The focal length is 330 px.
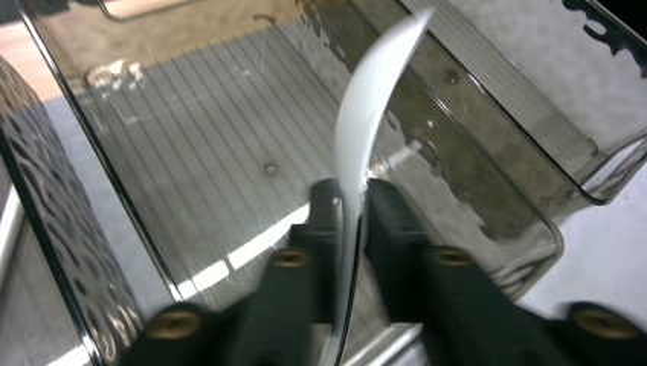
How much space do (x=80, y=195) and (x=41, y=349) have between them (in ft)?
0.252

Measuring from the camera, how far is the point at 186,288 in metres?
0.181

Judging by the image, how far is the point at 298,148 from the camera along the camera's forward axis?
0.756 feet

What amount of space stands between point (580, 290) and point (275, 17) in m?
0.307

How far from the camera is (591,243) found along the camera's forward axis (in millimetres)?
247

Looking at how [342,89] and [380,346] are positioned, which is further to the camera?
[342,89]

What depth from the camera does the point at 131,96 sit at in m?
0.222

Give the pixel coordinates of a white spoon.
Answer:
(366, 115)

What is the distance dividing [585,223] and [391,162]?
0.162m

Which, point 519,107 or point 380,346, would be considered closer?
point 380,346

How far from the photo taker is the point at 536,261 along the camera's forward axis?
0.496 feet

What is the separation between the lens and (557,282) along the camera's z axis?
228 mm

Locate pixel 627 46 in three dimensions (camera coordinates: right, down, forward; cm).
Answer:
(22.3, -9.9, 23.9)

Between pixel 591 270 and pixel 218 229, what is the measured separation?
0.861ft

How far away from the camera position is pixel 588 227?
252 millimetres

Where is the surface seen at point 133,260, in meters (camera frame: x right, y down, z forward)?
(-0.105, 0.043, 0.183)

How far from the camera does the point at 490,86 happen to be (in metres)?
0.294
